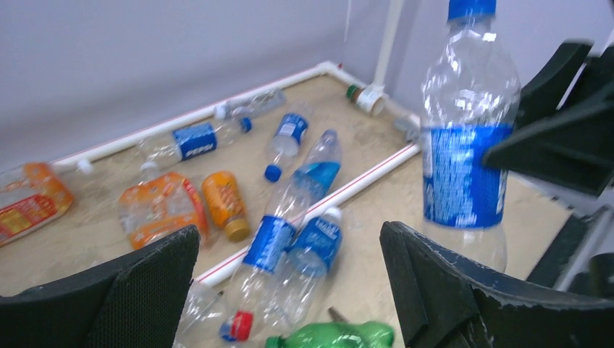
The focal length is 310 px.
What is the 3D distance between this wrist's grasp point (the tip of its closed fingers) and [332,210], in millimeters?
382

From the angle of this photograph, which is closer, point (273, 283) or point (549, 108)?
point (549, 108)

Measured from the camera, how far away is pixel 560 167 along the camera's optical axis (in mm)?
214

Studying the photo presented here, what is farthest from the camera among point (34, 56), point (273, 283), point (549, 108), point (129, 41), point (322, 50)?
point (322, 50)

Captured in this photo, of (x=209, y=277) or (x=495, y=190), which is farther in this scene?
(x=209, y=277)

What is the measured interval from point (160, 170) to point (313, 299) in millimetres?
379

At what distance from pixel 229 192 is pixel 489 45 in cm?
40.9

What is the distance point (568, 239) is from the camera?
560 mm

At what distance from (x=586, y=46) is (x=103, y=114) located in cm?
72.0

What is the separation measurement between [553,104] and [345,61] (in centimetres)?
77.9

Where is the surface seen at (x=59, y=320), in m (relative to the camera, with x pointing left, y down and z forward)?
(0.049, 0.029, 0.061)

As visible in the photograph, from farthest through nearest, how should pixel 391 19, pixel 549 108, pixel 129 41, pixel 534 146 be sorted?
pixel 391 19
pixel 129 41
pixel 549 108
pixel 534 146

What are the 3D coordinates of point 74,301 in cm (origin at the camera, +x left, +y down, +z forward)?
(5.0, 2.7, 6.5)

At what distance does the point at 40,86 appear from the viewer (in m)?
0.52

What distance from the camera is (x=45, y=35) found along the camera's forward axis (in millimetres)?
486

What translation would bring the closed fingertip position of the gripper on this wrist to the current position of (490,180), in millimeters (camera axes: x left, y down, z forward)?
(-138, -20, 78)

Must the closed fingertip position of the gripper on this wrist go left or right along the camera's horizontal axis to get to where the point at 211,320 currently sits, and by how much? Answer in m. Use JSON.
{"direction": "left", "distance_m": 0.113}

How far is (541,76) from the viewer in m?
0.25

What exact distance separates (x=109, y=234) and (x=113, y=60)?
0.31m

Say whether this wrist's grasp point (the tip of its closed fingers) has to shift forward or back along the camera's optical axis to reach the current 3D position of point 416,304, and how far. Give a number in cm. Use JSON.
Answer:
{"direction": "back", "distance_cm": 4.1}

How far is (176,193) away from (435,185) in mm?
427

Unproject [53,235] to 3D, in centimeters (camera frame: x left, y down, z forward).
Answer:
(42.0, 9.7, 50.3)

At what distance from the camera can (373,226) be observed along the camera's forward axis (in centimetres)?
55.2

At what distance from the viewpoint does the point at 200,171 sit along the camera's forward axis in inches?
24.33

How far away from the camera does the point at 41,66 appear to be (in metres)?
0.50

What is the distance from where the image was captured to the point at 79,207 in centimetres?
54.2

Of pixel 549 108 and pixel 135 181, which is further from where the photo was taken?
pixel 135 181
